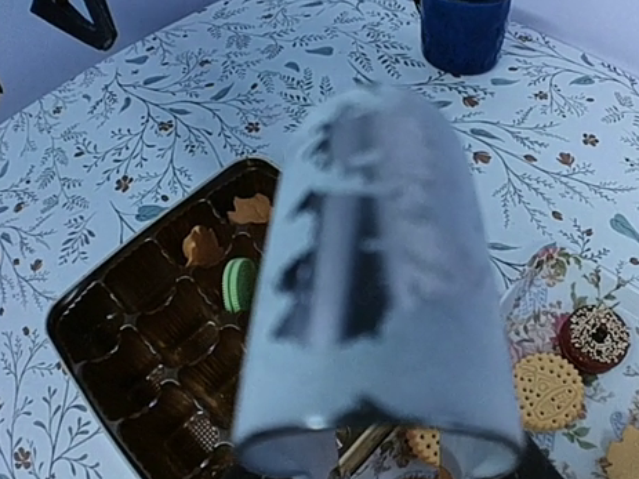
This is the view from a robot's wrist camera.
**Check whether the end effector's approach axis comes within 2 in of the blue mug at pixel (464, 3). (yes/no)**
no

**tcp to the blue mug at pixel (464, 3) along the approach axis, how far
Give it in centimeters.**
35.9 cm

